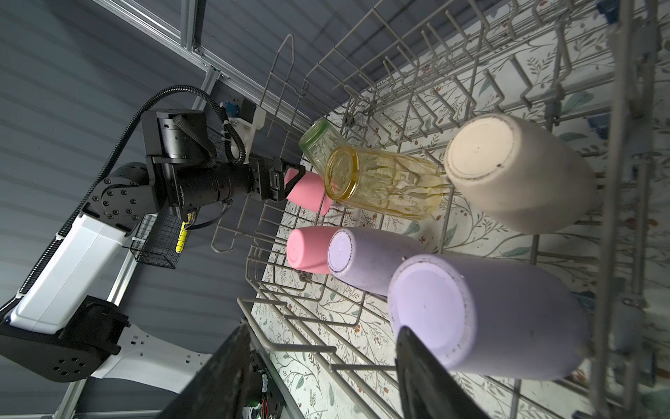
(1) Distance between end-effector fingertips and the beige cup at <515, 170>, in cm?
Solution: 15.2
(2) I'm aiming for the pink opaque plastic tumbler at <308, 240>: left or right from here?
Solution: left
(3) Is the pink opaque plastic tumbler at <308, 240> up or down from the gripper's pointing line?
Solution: down
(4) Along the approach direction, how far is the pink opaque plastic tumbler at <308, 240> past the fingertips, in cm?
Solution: 23.1
